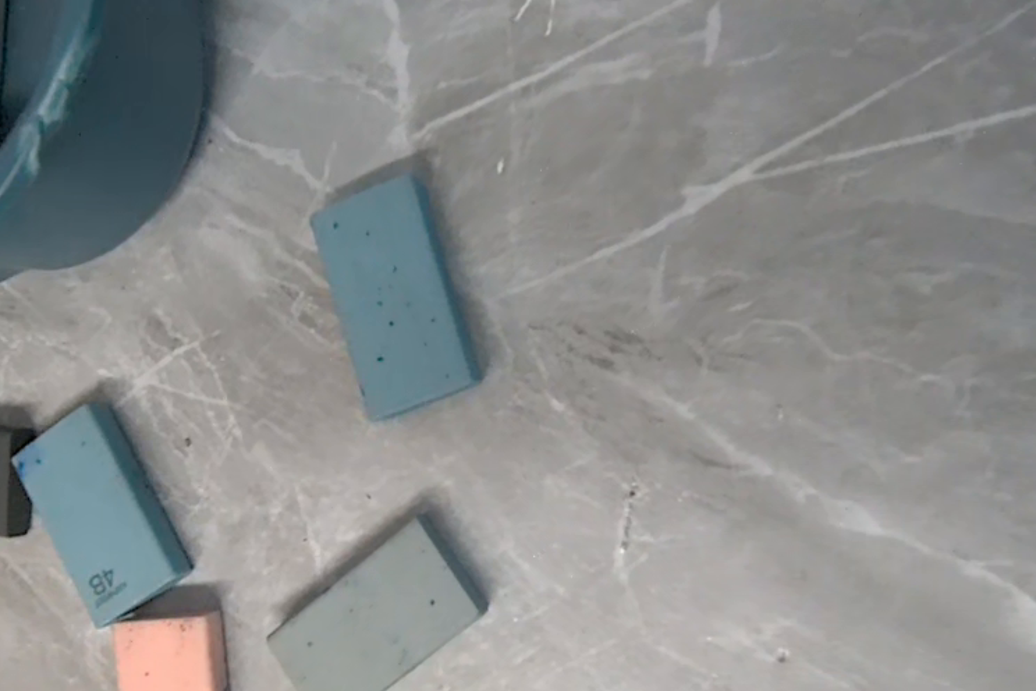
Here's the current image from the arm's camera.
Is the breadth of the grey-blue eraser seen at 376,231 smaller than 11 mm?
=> No.
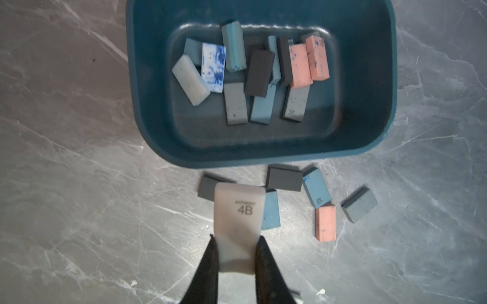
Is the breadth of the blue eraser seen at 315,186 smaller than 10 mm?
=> No.
